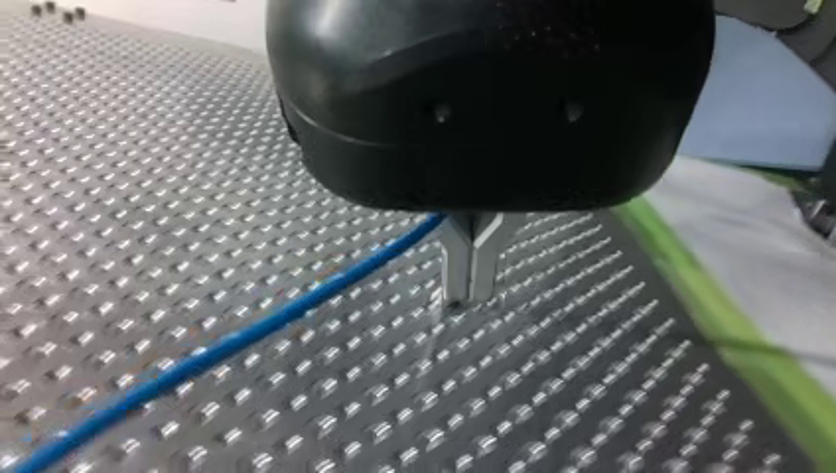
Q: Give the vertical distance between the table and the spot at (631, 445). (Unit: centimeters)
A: 0.0 cm
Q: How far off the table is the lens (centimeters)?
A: 15.8 cm
